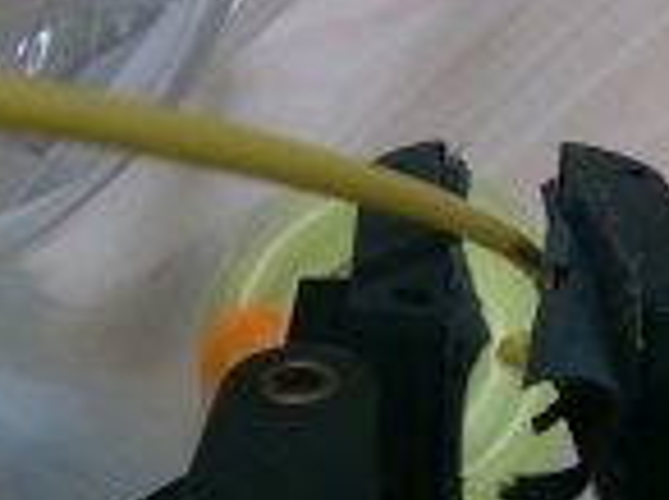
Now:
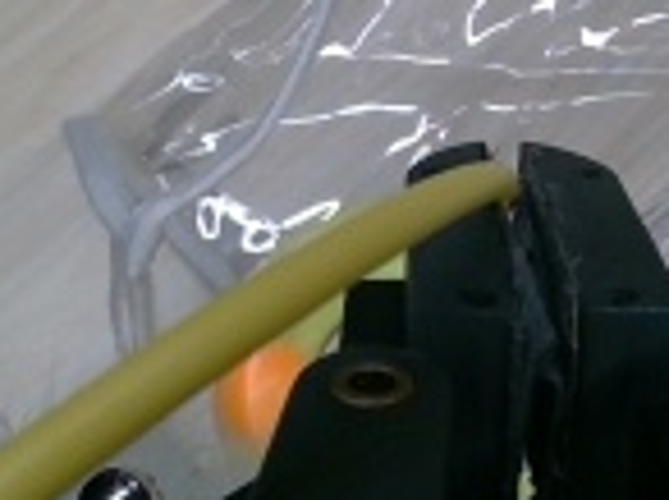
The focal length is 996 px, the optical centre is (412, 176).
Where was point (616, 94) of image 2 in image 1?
out of view
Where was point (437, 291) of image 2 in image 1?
on the gripper
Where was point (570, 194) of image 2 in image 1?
on the gripper
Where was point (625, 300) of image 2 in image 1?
on the gripper
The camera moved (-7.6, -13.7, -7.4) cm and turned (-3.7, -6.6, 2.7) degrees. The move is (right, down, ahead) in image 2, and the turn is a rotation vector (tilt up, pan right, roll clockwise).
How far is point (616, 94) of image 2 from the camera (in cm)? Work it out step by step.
Match in image 1: out of view, so can't triangulate
Estimated depth ≈ 40.9 cm
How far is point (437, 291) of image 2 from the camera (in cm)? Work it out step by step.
Match in image 1: it moves with the camera, so can't triangulate
Estimated depth ≈ 8.7 cm
